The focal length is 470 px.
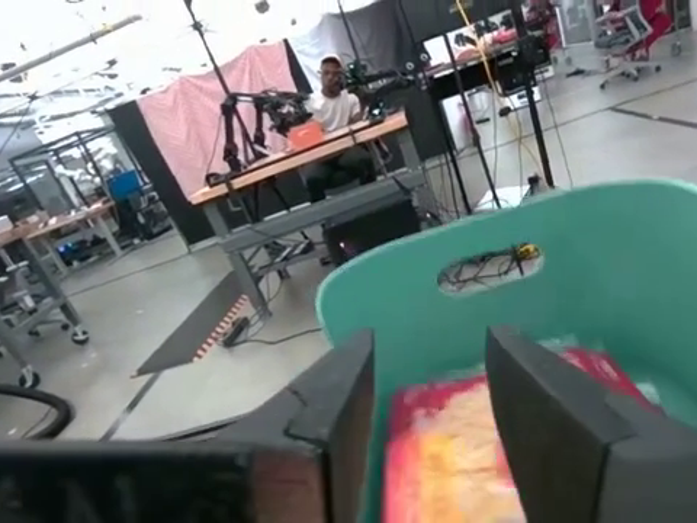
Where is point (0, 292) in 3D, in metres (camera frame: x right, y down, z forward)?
(-2.438, 0.220, 3.464)

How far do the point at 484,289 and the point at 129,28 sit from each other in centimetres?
611.2

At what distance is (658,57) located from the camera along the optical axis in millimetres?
5201

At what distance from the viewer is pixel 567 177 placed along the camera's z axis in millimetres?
2954

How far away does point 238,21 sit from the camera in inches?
191.25

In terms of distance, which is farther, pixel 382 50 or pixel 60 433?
pixel 382 50

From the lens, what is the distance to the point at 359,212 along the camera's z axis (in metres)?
2.31

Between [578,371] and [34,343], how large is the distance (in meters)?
4.89

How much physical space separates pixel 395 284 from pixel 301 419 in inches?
7.99

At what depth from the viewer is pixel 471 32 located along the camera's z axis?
2.25 metres

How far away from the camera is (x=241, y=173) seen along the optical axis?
2.61 metres

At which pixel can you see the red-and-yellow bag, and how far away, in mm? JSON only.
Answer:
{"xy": [468, 445], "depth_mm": 199}

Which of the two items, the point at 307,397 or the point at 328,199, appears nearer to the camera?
the point at 307,397

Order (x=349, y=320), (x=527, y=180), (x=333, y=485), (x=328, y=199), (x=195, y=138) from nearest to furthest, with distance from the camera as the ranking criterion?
(x=333, y=485) → (x=349, y=320) → (x=328, y=199) → (x=527, y=180) → (x=195, y=138)

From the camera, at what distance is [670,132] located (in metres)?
3.11

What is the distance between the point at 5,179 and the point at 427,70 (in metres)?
4.81

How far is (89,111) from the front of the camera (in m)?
5.39

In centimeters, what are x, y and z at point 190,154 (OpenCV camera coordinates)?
(-162.6, -111.0, 502.0)
